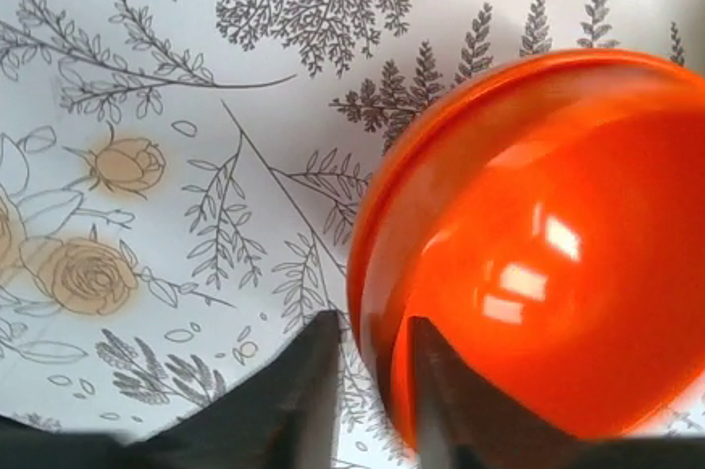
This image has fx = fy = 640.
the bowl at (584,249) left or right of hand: right
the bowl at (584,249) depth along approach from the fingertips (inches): 1.6
